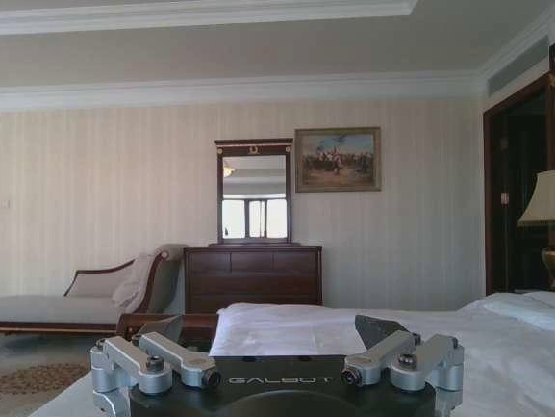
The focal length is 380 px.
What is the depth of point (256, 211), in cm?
358.1
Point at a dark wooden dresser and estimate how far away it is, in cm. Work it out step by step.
Location: (226, 274)
Edges: (185, 278), (320, 278)
Span in the image = 320 - 185 = 135 px
Real span ≈ 112.2 cm
Depth = focal length × real span / span in the image = 380 × 112.2 / 135 = 315.8 cm
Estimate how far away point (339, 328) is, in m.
1.215
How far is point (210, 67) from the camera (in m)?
3.372
